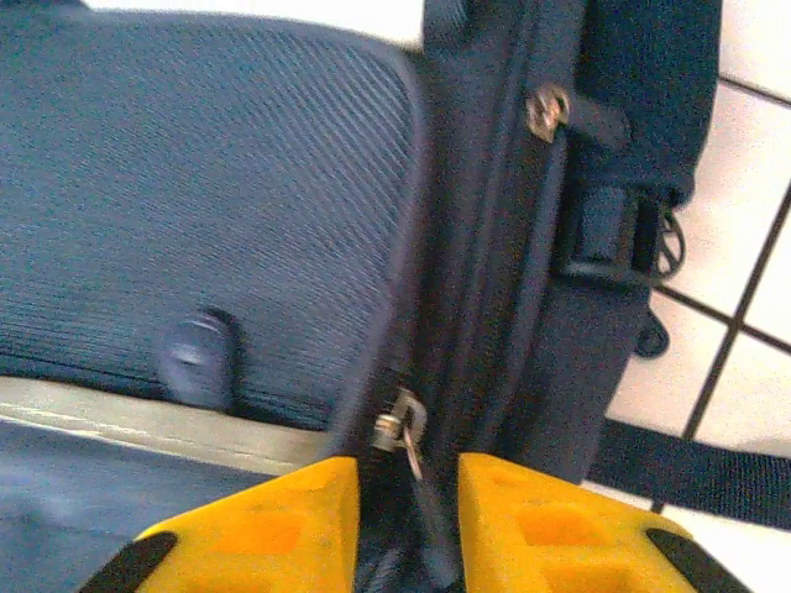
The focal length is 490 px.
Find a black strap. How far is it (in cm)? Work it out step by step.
Position in the image: (692, 477)
Opposite edges: (688, 508), (702, 444)
Size in pixels = √((702 − 688)² + (508 − 444)²) = 66 px
Physical size ≈ 2.2 cm
Distance = focal length × physical size ÷ size in pixels = 490 × 2.2 ÷ 66 = 16.3 cm
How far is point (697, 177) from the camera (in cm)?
19.7
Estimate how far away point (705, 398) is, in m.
0.175
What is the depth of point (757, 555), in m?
0.161
